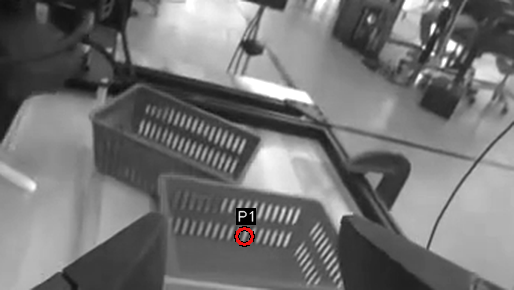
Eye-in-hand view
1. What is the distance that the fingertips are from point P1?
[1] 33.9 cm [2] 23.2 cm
[1] 33.9 cm
